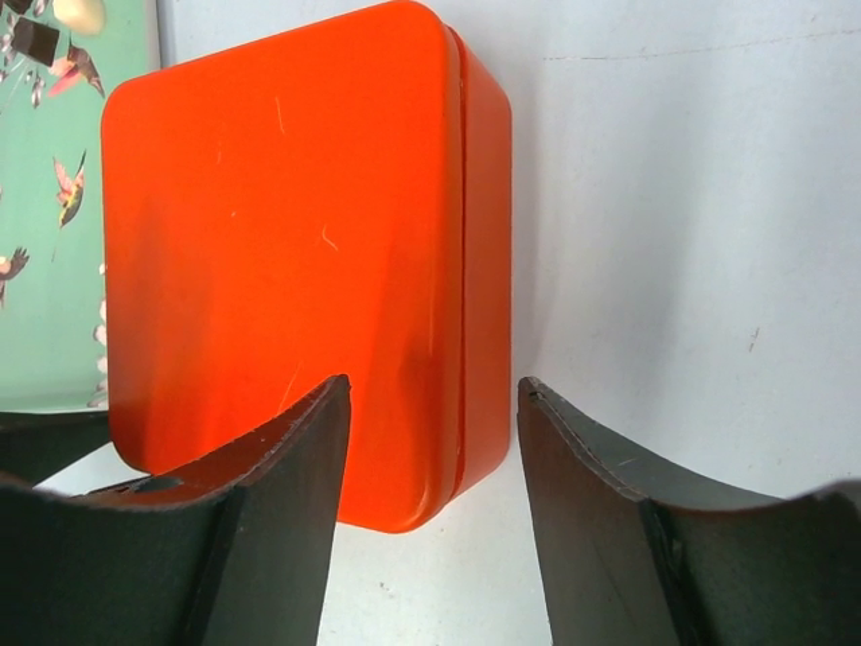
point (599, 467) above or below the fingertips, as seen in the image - below
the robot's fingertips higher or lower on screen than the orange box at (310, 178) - lower
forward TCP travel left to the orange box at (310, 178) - 8.2 cm
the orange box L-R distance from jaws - 4.5 cm left
